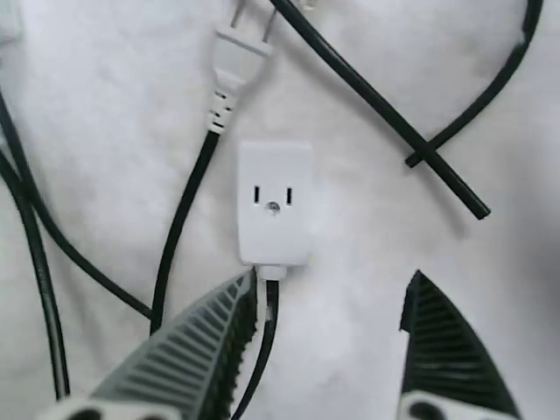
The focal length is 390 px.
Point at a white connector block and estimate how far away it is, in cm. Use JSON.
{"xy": [275, 170], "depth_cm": 15.9}
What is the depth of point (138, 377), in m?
0.083
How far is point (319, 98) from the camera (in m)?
0.156
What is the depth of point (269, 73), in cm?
15.5
